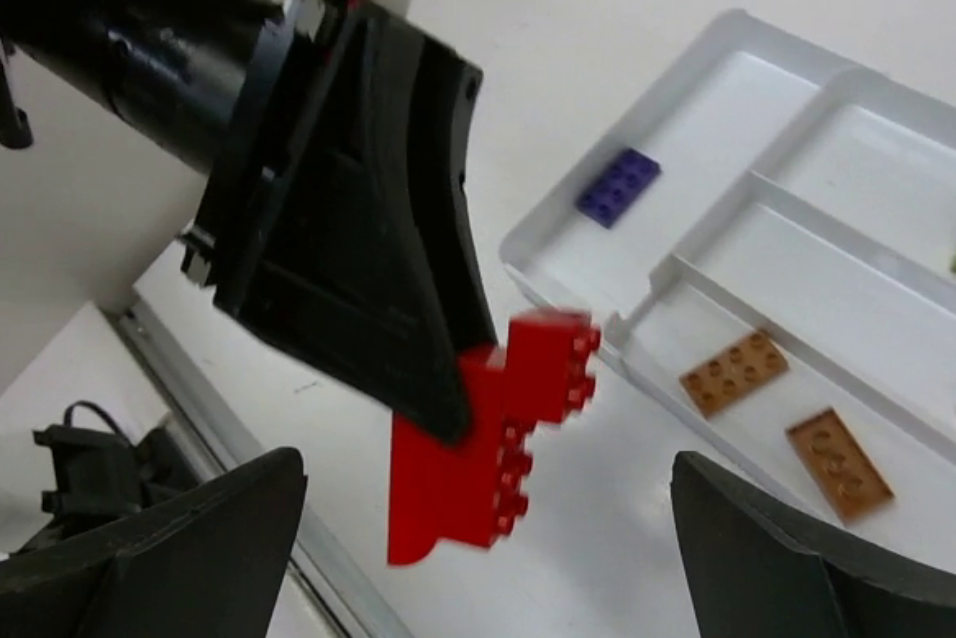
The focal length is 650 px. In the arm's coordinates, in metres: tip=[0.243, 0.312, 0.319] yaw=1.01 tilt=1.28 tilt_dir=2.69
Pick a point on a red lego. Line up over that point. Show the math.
Red lego: at (456, 492)
Going straight down, the gripper lands at: (659, 577)
Gap right in the picture ≈ -0.033 m
Gap up in the picture ≈ 0.008 m
Picture right, in the arm's axes = (cos(yaw), sin(yaw)) = (cos(1.01), sin(1.01)) = (0.532, 0.847)
Picture up, in the arm's axes = (-sin(yaw), cos(yaw)) = (-0.847, 0.532)
Move = gap right · picture right + gap up · picture up = -0.033 · (0.532, 0.847) + 0.008 · (-0.847, 0.532) = (-0.024, -0.024) m
Target = tip + move = (0.243, 0.312) + (-0.024, -0.024) = (0.219, 0.288) m
Distance to move = √((-0.024)² + (-0.024)²) = 0.034 m
Lined up before moving (within 0.02 m)? 0.034 ≥ 0.02, so no
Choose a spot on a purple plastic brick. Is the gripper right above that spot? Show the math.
Purple plastic brick: at (628, 176)
Going straight down, the gripper lands at: (659, 577)
Gap right in the picture ≈ 0.005 m (measured parallel to the ground, though from here the point appears left of the landing spot)
Gap up in the picture ≈ 0.297 m
Picture right, in the arm's axes = (cos(yaw), sin(yaw)) = (cos(1.01), sin(1.01)) = (0.532, 0.847)
Picture up, in the arm's axes = (-sin(yaw), cos(yaw)) = (-0.847, 0.532)
Move = gap right · picture right + gap up · picture up = 0.005 · (0.532, 0.847) + 0.297 · (-0.847, 0.532) = (-0.249, 0.162) m
Target = tip + move = (0.243, 0.312) + (-0.249, 0.162) = (-0.006, 0.474) m
Distance to move = √((-0.249)² + 0.162²) = 0.297 m
Lined up (within 0.02 m)? 0.297 ≥ 0.02, so no
